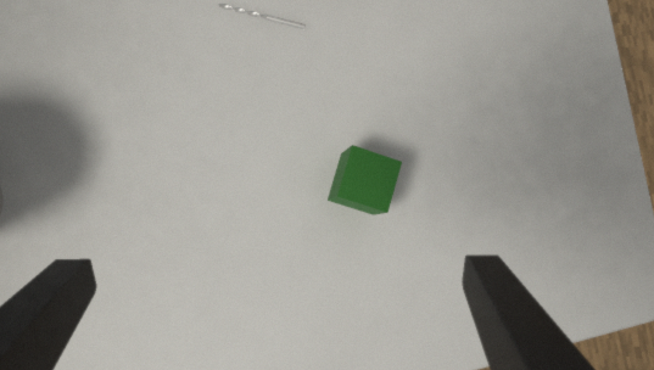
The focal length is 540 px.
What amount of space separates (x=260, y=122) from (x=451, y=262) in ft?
0.541

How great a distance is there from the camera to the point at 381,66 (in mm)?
386

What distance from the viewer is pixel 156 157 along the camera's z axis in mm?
352

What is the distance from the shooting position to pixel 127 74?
354 mm

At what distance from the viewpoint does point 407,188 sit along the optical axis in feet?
1.248

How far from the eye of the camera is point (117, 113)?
35.0 centimetres

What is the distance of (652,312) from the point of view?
1.332 feet

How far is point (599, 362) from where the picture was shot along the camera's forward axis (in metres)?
1.267

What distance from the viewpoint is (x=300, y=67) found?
1.231 feet

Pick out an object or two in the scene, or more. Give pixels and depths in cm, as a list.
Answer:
- block (364, 180): 34.0 cm

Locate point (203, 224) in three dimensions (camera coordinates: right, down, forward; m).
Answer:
(-0.080, 0.026, 0.353)

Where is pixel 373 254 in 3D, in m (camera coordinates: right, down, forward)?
(0.032, 0.048, 0.371)
